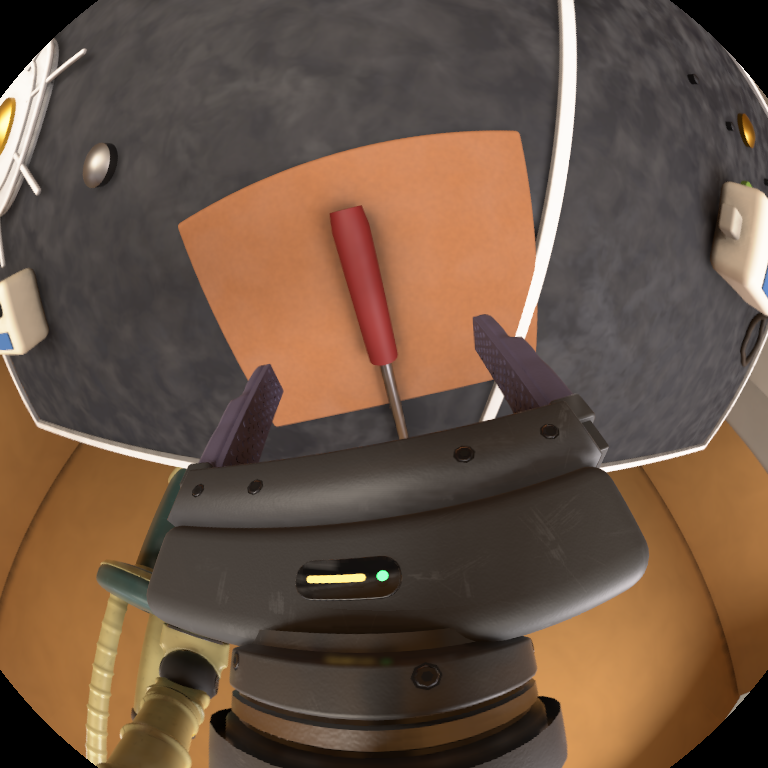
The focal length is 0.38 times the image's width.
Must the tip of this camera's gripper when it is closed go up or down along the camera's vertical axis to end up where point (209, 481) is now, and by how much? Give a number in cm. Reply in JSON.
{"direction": "down", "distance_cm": 4.3}

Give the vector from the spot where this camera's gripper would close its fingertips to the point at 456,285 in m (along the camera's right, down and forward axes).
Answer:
(0.068, -0.068, 0.078)

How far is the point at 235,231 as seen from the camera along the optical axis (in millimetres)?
191

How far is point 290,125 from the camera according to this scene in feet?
0.49

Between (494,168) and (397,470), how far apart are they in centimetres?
23.5

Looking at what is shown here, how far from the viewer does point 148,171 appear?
0.15m

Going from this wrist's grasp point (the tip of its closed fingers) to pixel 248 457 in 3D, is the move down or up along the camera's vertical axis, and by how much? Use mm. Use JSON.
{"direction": "down", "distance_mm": 47}

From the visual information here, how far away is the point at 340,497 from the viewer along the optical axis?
57mm

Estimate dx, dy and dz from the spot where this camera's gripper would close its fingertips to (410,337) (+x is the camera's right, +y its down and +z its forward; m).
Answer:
(0.031, -0.026, 0.105)

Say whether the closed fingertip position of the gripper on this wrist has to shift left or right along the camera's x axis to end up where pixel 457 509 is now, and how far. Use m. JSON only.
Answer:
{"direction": "right", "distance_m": 0.020}

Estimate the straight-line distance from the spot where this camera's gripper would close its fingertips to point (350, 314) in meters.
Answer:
0.10

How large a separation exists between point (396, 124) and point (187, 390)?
343 mm

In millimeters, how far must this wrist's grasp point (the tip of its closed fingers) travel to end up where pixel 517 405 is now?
80

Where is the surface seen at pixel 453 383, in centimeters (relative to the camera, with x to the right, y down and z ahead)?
(7.1, -0.1, 28.9)

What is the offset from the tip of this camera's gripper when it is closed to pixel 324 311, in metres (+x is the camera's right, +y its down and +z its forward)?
(-0.044, -0.047, 0.087)

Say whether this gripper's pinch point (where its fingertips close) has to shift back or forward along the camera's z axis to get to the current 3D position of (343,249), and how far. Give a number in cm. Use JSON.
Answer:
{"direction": "forward", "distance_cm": 3.5}

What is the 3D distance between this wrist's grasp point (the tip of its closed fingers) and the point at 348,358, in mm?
118

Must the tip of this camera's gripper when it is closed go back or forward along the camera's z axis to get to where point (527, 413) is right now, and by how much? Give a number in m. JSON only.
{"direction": "back", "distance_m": 0.088}

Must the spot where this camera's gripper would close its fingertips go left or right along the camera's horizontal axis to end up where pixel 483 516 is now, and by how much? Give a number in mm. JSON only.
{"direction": "right", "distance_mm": 24}

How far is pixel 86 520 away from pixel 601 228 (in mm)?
2339
